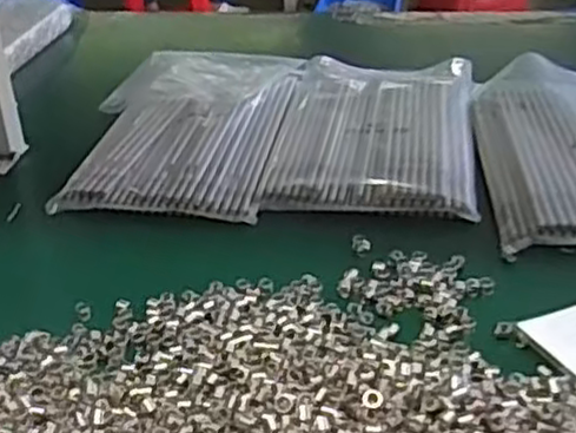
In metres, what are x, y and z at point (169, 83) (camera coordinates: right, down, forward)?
(-0.130, -0.145, 0.904)

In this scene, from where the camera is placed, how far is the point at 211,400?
50.4 cm

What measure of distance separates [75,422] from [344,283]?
226mm

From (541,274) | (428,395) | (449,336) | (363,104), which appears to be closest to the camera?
(428,395)

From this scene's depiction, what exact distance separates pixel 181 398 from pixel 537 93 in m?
0.537

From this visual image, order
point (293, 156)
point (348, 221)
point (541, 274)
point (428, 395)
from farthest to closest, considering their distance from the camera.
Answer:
1. point (293, 156)
2. point (348, 221)
3. point (541, 274)
4. point (428, 395)

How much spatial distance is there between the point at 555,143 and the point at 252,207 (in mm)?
285

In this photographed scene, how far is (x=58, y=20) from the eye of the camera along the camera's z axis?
1.170m

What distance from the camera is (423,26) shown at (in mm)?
1134

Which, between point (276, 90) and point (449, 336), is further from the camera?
point (276, 90)

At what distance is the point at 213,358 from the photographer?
0.540 m

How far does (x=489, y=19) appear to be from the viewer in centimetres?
113.7

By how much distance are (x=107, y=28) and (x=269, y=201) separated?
23.94 inches

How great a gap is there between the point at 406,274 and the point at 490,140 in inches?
8.88

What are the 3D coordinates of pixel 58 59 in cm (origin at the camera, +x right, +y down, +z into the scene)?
(-31.2, -21.3, 112.2)

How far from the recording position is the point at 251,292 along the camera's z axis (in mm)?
603

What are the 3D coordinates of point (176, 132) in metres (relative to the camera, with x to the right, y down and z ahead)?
(-0.111, -0.083, 0.822)

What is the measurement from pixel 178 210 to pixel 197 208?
17mm

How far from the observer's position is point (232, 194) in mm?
726

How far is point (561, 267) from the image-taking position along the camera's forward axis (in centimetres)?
63.1

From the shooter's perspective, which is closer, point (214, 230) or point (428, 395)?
point (428, 395)

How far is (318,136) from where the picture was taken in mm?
810

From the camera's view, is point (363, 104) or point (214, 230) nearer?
point (214, 230)
